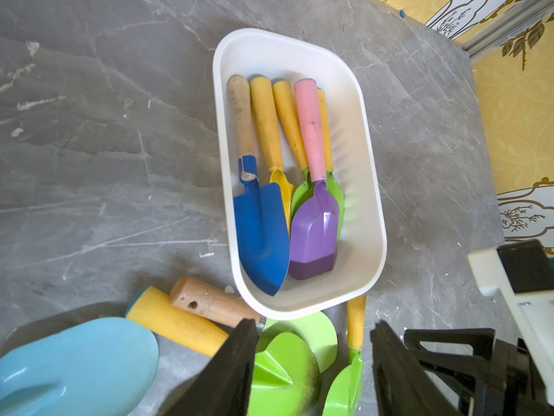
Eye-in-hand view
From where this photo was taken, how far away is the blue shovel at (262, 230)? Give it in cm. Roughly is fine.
approximately 22 cm
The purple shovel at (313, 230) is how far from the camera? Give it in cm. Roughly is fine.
approximately 24 cm
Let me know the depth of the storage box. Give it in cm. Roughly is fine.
approximately 24 cm
